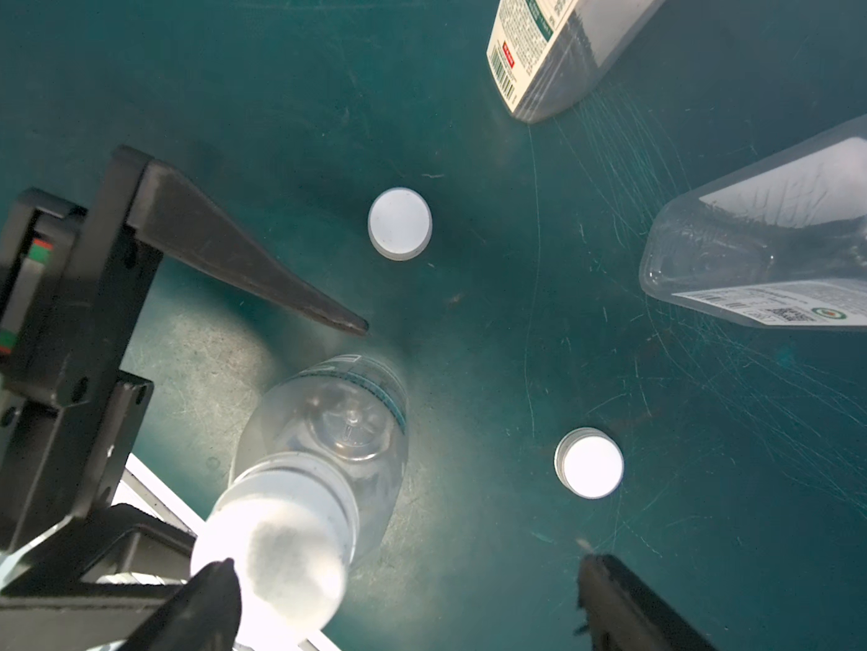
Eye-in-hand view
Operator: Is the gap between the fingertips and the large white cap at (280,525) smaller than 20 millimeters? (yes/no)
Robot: no
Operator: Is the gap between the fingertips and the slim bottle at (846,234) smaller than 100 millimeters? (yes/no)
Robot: no
